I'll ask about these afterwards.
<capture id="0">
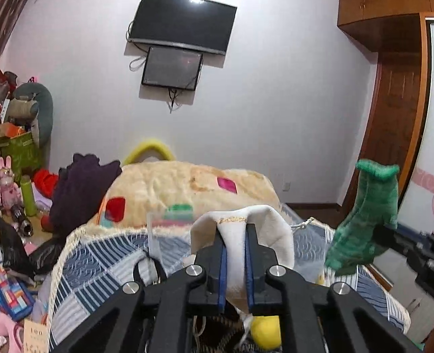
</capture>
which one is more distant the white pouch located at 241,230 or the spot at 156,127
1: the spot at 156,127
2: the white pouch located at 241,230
1
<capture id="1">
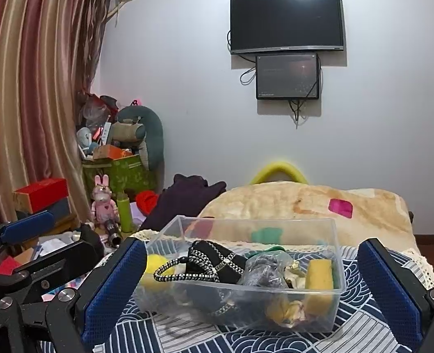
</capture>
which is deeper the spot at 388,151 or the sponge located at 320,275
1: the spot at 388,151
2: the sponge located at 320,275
1
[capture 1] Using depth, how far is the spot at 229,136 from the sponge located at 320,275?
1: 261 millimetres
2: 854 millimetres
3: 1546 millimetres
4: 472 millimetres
3
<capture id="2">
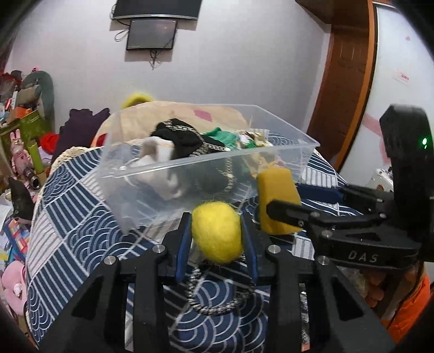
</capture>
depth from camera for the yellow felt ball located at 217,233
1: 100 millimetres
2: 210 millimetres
1
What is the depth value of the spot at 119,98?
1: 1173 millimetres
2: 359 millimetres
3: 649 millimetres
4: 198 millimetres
1
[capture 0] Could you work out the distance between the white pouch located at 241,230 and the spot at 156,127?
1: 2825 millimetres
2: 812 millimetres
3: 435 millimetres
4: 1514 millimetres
4
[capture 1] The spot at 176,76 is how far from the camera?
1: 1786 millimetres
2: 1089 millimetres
1
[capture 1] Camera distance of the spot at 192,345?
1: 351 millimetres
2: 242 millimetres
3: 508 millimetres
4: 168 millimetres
2
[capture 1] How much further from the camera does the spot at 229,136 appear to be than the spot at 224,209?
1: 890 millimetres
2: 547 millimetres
1
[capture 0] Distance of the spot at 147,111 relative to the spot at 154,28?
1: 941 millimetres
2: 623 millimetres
2
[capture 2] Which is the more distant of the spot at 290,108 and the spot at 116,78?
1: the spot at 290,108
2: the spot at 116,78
1
